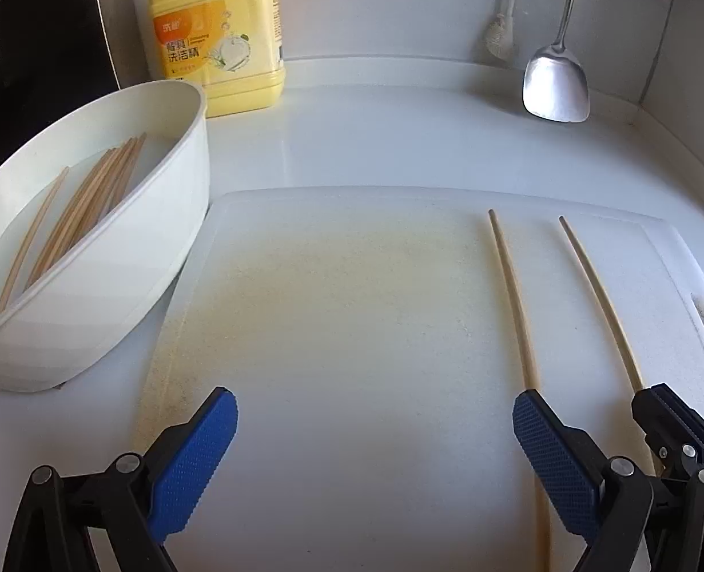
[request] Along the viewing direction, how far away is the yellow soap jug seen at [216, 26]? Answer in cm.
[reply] 26.0 cm
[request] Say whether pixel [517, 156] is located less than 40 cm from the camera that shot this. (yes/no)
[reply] yes
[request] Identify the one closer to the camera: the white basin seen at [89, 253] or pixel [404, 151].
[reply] the white basin seen at [89, 253]
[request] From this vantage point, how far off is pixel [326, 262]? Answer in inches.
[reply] 7.5 in
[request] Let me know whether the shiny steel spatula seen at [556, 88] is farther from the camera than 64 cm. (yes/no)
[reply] no
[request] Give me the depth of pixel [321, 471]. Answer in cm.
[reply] 12.4 cm
